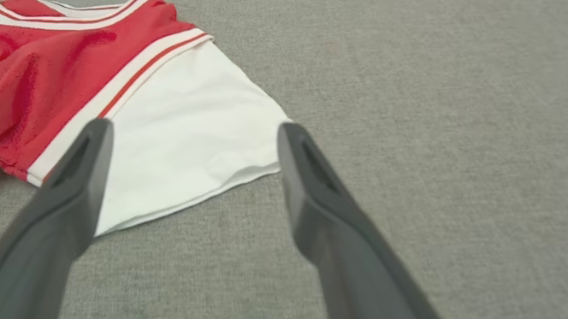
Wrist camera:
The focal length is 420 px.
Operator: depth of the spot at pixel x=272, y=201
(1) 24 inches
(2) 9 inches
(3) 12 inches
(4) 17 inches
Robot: (2) 9 inches
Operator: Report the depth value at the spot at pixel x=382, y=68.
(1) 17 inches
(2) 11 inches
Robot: (2) 11 inches
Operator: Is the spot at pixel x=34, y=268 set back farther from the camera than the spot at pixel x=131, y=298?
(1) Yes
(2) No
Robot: (2) No
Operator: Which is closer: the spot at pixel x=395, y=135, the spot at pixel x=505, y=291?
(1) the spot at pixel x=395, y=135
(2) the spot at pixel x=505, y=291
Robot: (2) the spot at pixel x=505, y=291
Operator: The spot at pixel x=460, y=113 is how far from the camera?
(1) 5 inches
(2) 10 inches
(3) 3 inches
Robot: (2) 10 inches
